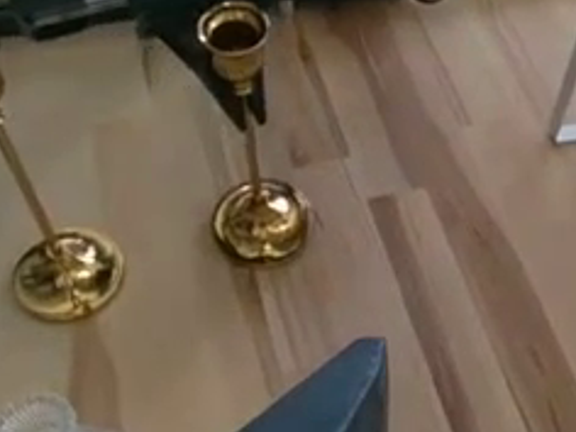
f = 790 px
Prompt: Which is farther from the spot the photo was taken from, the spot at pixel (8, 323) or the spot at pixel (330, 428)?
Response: The spot at pixel (8, 323).

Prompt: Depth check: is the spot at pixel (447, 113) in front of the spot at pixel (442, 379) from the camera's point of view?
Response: No.

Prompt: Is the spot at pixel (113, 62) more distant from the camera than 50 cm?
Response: Yes.

